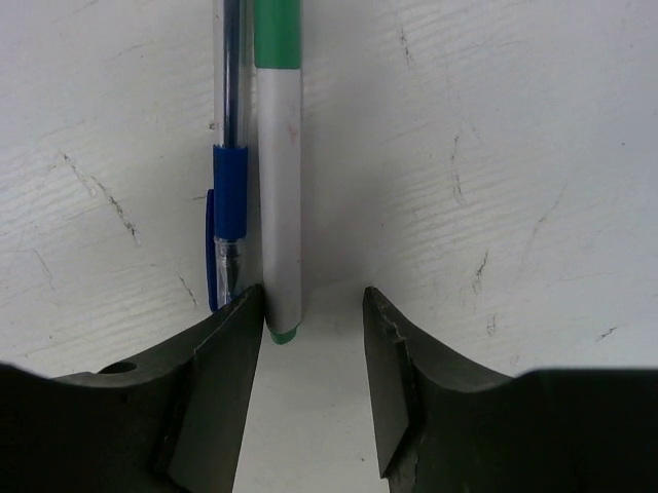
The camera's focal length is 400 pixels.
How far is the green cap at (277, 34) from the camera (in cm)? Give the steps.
Real size ≈ 1.3 cm
Endpoints: (254, 34), (300, 34)
Size in the image = 300 − 254 = 46 px
Depth = focal length × real size / size in the image = 400 × 1.3 / 46 = 11.3 cm
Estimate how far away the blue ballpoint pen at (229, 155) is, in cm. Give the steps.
Real size ≈ 1.0 cm
Endpoints: (213, 155), (247, 155)
Size in the image = 247 − 213 = 34 px
Depth = focal length × real size / size in the image = 400 × 1.0 / 34 = 11.8 cm
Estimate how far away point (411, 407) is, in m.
0.066
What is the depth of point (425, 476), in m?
0.067
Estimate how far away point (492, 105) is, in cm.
12.1
